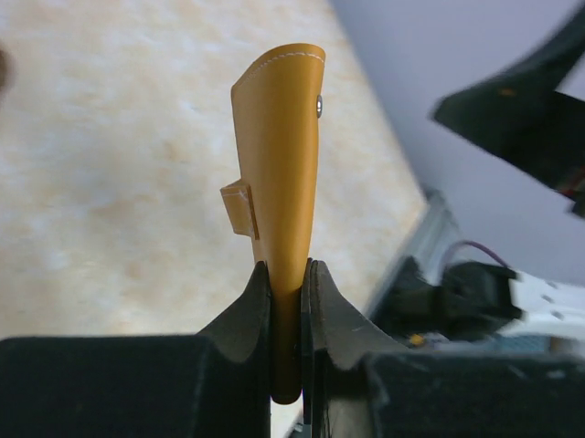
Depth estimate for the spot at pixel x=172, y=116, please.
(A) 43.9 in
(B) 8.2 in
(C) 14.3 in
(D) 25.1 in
(C) 14.3 in

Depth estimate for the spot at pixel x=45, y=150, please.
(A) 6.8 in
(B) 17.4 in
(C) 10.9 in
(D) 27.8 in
(C) 10.9 in

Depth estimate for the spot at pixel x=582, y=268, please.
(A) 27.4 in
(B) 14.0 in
(A) 27.4 in

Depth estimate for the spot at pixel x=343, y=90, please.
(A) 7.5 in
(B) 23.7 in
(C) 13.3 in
(B) 23.7 in

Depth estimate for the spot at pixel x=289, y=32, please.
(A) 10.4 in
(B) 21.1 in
(B) 21.1 in

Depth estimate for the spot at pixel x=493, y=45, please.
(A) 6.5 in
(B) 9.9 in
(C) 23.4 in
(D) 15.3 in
(C) 23.4 in

